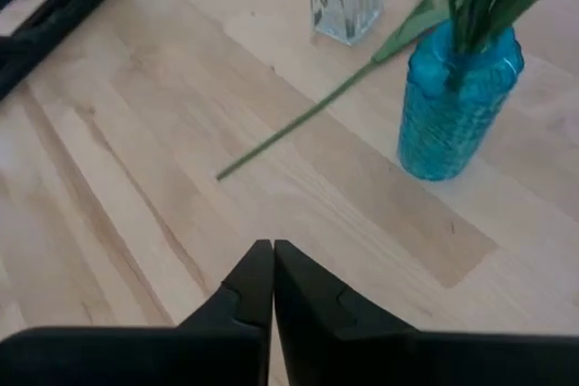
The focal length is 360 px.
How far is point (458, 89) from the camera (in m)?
0.183
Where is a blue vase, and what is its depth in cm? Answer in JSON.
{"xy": [460, 85], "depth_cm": 18.2}
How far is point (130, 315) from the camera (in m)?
0.336
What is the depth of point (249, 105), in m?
0.367
